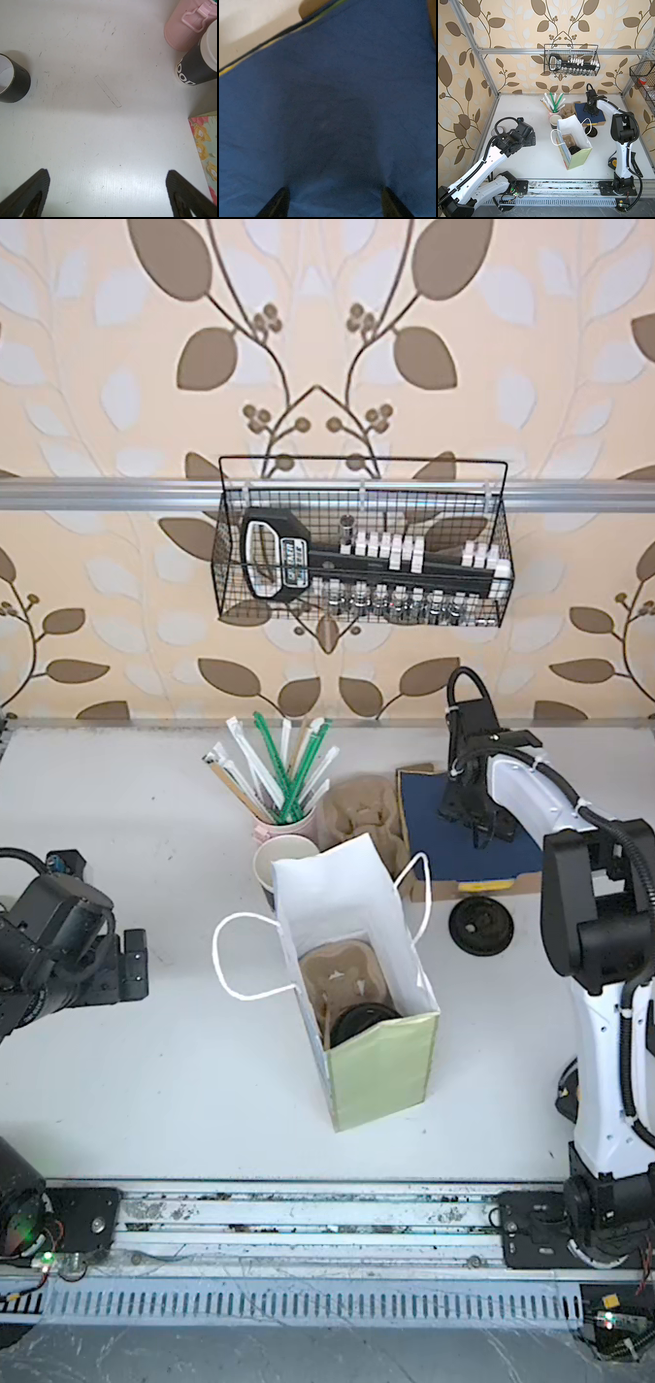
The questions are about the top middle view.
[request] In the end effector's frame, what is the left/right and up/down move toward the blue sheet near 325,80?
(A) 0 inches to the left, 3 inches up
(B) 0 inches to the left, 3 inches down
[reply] A
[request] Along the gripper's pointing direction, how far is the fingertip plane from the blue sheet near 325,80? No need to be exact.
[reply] 1 inch
